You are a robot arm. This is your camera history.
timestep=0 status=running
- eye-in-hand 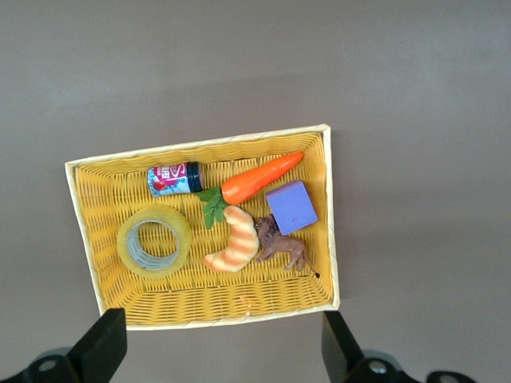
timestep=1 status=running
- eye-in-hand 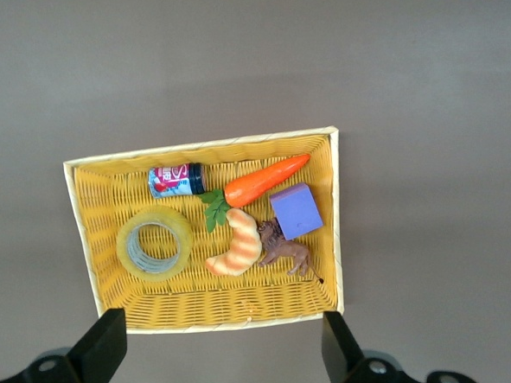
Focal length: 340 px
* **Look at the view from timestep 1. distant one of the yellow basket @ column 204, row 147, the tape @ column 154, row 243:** The tape.
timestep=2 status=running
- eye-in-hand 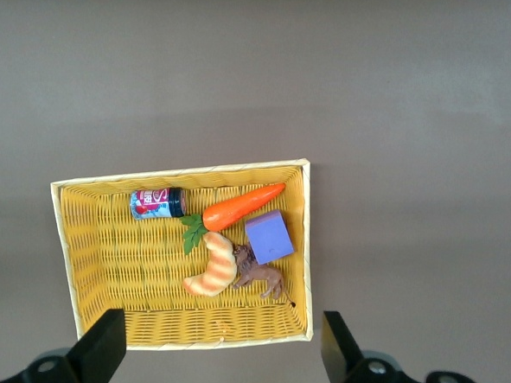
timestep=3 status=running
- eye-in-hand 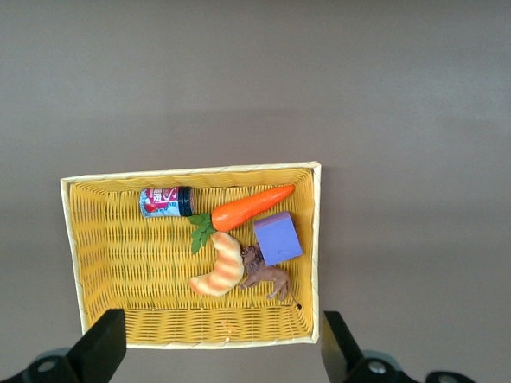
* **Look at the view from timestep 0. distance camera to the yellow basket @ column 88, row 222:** 51.2 centimeters.
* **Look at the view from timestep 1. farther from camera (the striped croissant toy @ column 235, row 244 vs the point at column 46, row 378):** The striped croissant toy @ column 235, row 244.
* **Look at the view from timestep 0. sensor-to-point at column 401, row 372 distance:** 10.3 centimeters.
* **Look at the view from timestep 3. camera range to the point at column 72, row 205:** 50.5 centimeters.
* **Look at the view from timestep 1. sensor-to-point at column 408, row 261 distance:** 56.8 centimeters.
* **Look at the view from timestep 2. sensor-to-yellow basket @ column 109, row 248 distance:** 57.4 centimeters.
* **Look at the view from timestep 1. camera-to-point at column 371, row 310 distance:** 58.6 centimeters.
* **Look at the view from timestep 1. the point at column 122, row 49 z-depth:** 49.8 centimeters.
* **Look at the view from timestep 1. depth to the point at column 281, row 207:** 48.4 centimeters.
